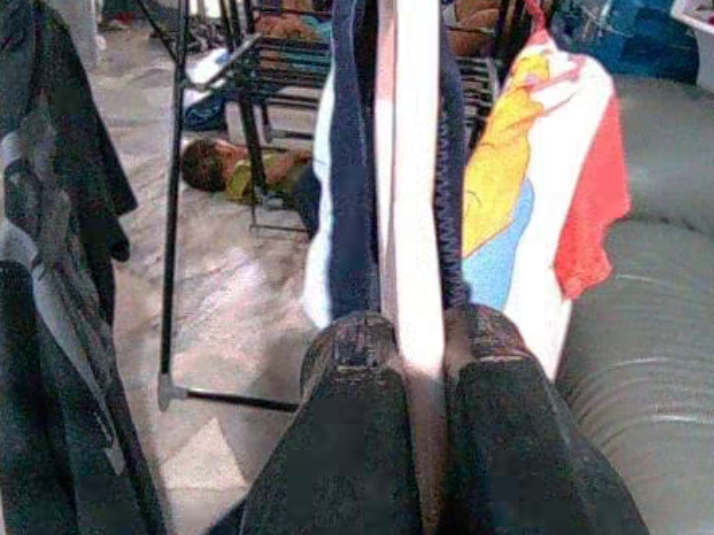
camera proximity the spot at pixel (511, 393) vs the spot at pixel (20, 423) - the spot at pixel (511, 393)
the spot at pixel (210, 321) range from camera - 127.2 centimetres
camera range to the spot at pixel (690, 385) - 62.7 centimetres
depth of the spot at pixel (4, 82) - 47.8 centimetres
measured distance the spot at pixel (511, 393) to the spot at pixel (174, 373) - 113.6 centimetres
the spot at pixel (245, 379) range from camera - 114.6 centimetres
